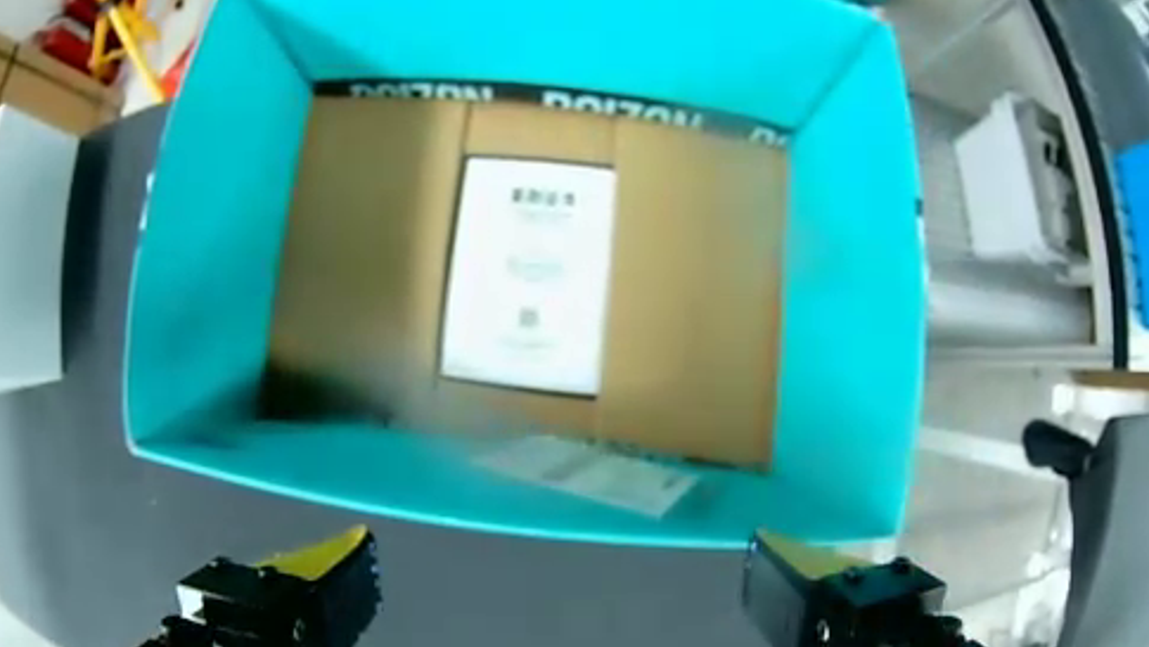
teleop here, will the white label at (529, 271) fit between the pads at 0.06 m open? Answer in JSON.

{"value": false}

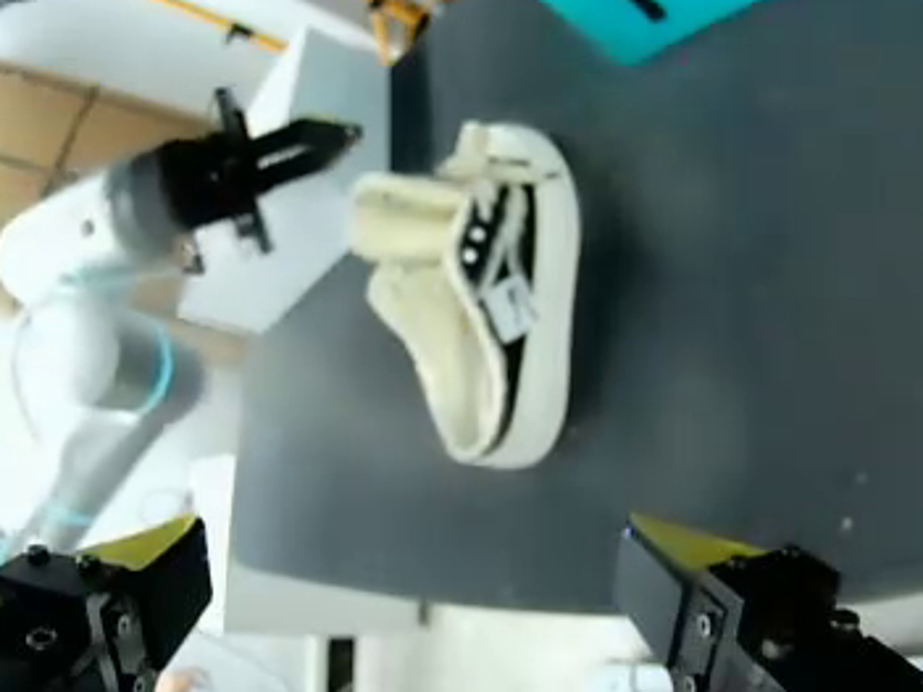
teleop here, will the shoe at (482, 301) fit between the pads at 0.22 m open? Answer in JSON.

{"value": true}

